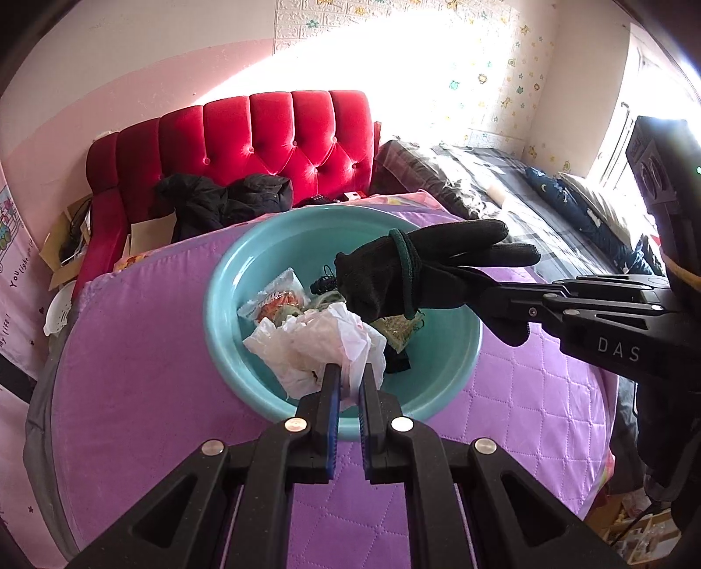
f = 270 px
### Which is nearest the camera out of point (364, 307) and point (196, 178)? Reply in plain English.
Of point (364, 307) and point (196, 178), the camera is closer to point (364, 307).

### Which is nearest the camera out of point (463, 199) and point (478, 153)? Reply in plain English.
Of point (463, 199) and point (478, 153), the camera is closer to point (463, 199).

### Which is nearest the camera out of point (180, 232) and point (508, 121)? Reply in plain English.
Of point (180, 232) and point (508, 121), the camera is closer to point (180, 232).

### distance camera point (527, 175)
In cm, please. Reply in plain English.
The distance between the lens and point (527, 175) is 129.0 centimetres.

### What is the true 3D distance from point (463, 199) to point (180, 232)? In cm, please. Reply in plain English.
Measured point to point, point (463, 199) and point (180, 232) are 105.8 centimetres apart.

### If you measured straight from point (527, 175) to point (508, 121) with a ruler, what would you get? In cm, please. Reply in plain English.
Point (527, 175) and point (508, 121) sit about 55.7 centimetres from each other.

